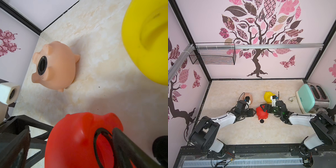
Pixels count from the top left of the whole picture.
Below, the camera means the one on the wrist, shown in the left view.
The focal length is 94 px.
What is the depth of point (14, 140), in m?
0.078
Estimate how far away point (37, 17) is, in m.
0.614
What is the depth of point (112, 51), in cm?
21.1
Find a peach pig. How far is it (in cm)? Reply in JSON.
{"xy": [55, 67], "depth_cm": 20.5}
